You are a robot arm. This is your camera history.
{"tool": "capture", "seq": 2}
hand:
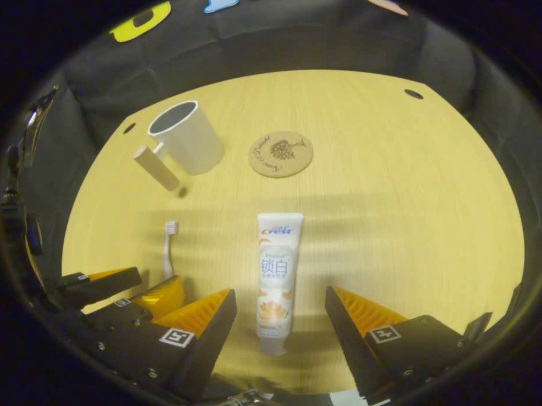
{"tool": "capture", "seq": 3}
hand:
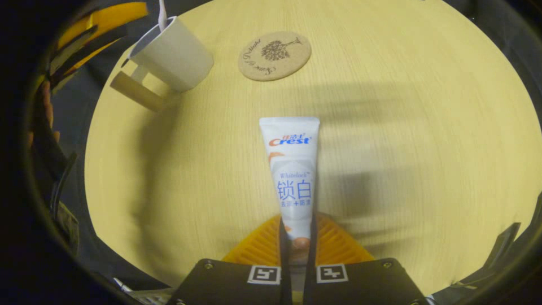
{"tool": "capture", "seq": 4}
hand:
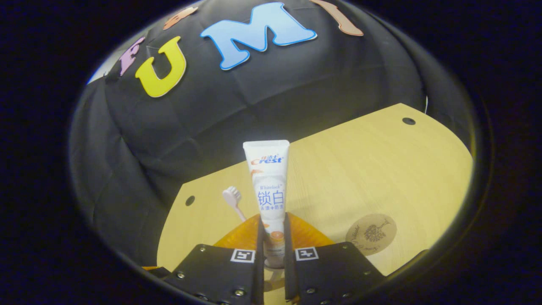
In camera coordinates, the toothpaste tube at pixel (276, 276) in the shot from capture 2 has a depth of 6.8 inches.
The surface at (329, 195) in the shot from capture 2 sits 9.0 inches from the camera.
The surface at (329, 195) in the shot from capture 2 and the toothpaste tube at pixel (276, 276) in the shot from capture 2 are 4.9 inches apart.
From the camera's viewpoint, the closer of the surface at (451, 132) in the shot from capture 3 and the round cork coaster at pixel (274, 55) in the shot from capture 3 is the surface at (451, 132) in the shot from capture 3.
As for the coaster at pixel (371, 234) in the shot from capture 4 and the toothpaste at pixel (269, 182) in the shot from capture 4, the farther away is the coaster.
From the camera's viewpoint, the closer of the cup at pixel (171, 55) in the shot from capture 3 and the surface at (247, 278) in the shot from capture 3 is the surface at (247, 278) in the shot from capture 3.
